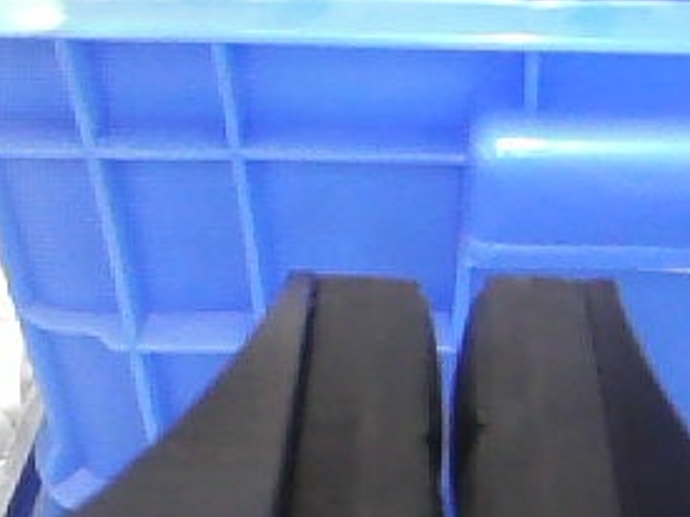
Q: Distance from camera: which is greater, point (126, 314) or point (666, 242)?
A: Point (126, 314).
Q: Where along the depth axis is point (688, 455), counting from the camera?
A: 9.5 cm.
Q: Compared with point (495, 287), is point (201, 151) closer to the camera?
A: No.
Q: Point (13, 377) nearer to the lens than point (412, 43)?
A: No.
